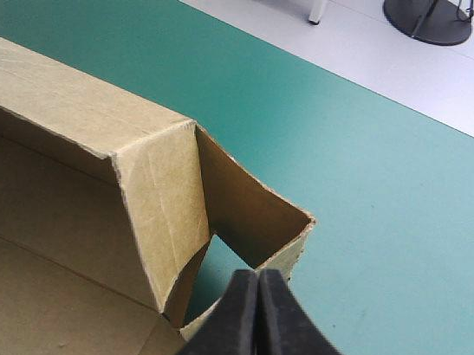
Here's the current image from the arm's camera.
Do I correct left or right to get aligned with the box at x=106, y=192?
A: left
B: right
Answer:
A
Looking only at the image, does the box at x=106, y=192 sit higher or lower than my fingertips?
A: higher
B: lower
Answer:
A
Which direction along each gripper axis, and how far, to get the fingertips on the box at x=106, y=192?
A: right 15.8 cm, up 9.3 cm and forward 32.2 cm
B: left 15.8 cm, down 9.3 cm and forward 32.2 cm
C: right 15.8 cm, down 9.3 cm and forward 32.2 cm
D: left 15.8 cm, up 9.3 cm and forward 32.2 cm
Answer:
B
